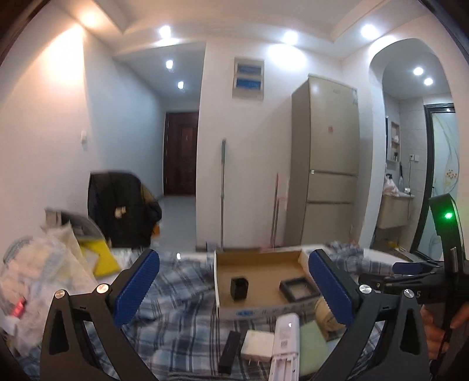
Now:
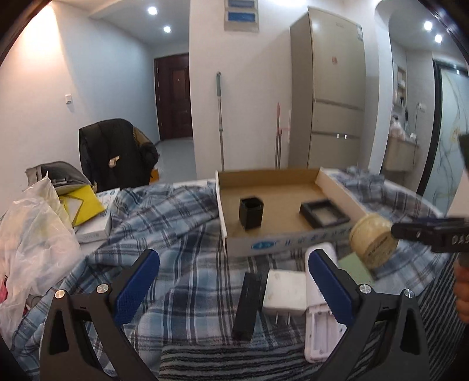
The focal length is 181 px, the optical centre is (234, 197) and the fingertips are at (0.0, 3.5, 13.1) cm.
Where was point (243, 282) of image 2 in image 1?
[228, 337]
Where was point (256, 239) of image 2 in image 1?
[240, 309]
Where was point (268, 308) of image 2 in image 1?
[244, 354]
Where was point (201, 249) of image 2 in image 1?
[199, 312]
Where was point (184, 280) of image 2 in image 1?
[186, 332]
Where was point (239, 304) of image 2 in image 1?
[224, 351]
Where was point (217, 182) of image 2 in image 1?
[216, 263]
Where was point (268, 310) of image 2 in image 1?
[244, 356]
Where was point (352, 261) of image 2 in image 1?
[311, 327]
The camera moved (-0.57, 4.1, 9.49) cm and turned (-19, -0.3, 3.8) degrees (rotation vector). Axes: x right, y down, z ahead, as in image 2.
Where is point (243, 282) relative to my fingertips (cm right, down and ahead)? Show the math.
Match in image 1: (228, 337)
Lens distortion: too large to triangulate
Depth ≈ 16.6 cm
Right of the camera ≈ 1.0 cm
Down from the camera ≈ 8.5 cm
Offset = (right, down, depth) - fingertips = (1.0, 8.5, 16.6) - (0.0, 3.5, 13.1) = (1.0, 5.0, 3.5) cm
Would closing now pinch that exact spot? no
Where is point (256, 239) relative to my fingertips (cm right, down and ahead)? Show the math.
Match in image 1: (240, 309)
Lens distortion: too large to triangulate
Depth ≈ 21.0 cm
Right of the camera = (x - centre x) × depth / focal length = (256 - 234) × 21.0 / 181 = 2.6 cm
Down from the camera = (y - centre y) × depth / focal length = (239 - 197) × 21.0 / 181 = 4.9 cm
Offset = (right, down, depth) - fingertips = (2.6, 4.9, 21.0) - (0.0, 3.5, 13.1) = (2.6, 1.4, 7.9) cm
Would closing now pinch that exact spot? no
